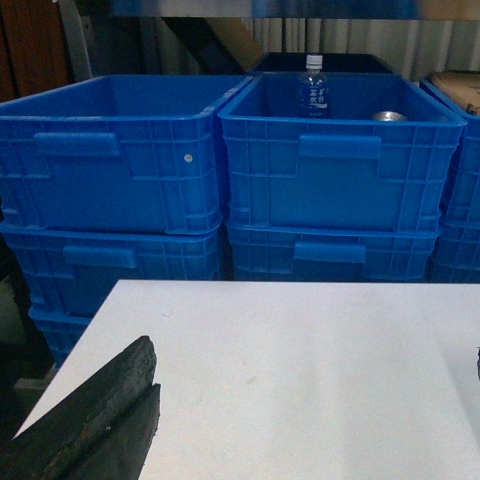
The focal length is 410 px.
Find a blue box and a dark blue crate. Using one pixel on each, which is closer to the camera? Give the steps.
Blue box: pixel (346, 170), depth ≈ 54.0 cm
Dark blue crate: pixel (71, 269), depth ≈ 60.1 cm
Depths: 54.0 < 60.1
Answer: blue box
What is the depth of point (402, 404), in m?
0.391
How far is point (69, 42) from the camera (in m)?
0.766
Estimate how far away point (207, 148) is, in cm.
52.2
